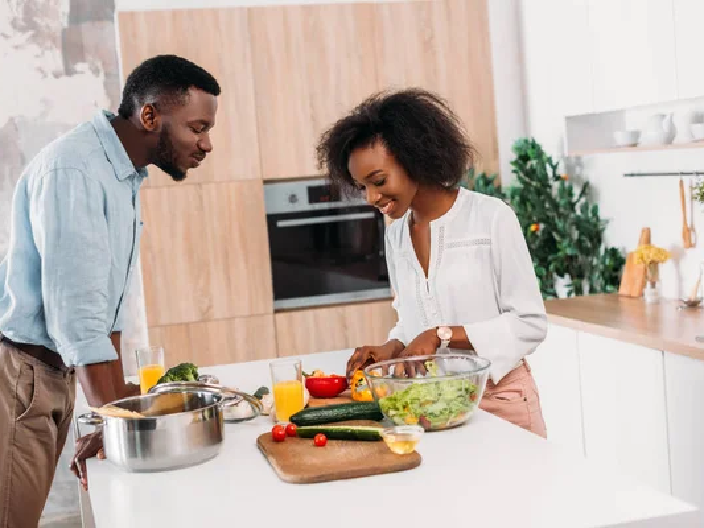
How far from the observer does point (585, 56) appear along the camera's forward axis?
4351 millimetres

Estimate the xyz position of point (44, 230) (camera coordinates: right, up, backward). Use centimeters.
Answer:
(-71, 8, -221)

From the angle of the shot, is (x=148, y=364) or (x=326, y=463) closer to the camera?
(x=326, y=463)

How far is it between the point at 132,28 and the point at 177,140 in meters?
2.23

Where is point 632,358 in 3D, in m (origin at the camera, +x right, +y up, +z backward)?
(1.03, -0.35, -3.56)

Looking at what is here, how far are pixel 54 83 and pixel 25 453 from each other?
265 cm

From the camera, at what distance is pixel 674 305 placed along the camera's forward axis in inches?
159

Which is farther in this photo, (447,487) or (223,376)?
(223,376)

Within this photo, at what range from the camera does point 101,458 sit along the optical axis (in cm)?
202

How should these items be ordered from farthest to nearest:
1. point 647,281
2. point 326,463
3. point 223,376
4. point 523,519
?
point 647,281 → point 223,376 → point 326,463 → point 523,519

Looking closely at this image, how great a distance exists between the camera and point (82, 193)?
2243mm

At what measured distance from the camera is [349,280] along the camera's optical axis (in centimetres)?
488

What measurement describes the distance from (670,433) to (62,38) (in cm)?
328

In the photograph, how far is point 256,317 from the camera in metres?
4.72

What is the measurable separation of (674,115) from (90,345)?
9.35 feet

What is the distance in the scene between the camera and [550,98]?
4834mm

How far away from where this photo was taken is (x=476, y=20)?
16.3 ft

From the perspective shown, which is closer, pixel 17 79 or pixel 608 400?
pixel 608 400

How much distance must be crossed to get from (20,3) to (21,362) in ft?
9.03

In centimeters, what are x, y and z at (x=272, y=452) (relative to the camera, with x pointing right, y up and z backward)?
(-16, -38, -193)

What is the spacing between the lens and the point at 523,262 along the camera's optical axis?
237 centimetres

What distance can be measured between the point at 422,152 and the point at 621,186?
2.37m

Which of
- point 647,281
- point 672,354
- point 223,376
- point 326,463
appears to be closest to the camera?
point 326,463
